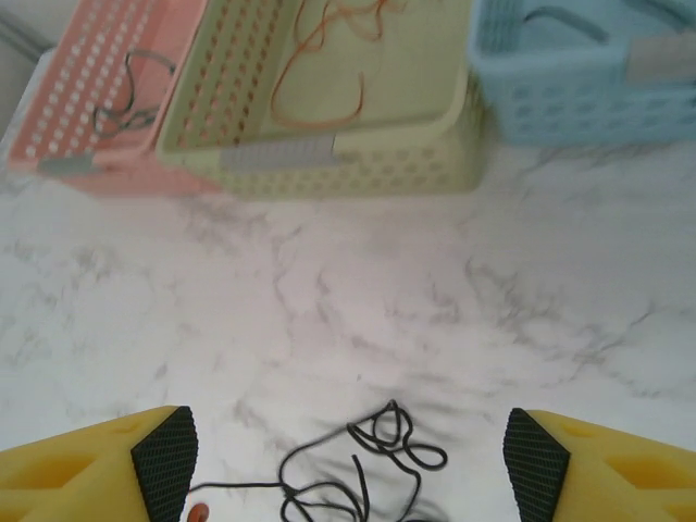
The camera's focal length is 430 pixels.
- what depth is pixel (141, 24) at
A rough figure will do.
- The camera is 19 inches from pixel (141, 24).
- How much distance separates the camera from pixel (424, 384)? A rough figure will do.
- About 10 inches from the camera.
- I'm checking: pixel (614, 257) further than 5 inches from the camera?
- yes
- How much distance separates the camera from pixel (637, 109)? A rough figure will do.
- Roughly 8 inches from the viewpoint.
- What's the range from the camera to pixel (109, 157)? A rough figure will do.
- It's roughly 12 inches from the lens.
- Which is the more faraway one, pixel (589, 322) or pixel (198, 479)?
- I'd go with pixel (198, 479).
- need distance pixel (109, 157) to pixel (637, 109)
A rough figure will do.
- roughly 13 inches
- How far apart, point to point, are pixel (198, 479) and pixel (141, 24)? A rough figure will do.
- About 19 inches.
